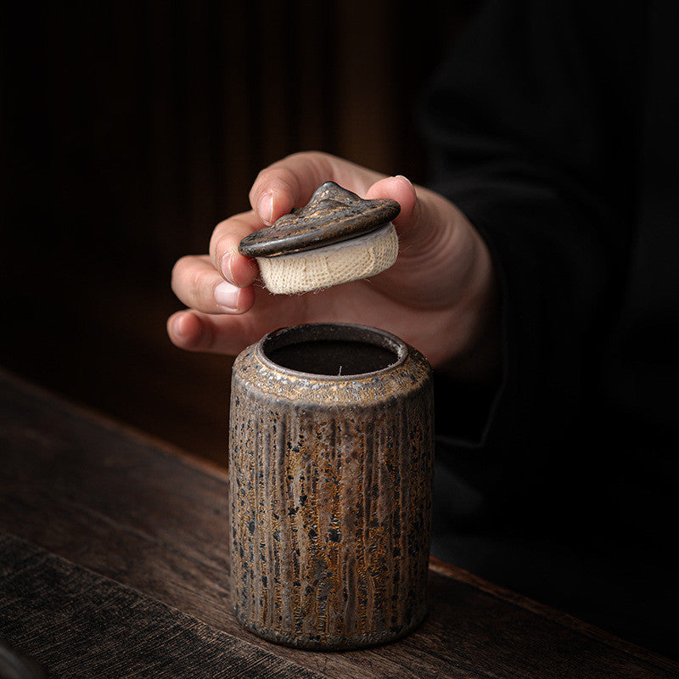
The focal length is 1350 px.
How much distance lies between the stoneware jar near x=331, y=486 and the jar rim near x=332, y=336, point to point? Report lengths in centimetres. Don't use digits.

eight centimetres

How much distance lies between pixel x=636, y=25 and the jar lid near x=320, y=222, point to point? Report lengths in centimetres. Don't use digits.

thirty-six centimetres

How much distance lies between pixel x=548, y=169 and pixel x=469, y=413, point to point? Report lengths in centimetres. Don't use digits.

seventeen centimetres

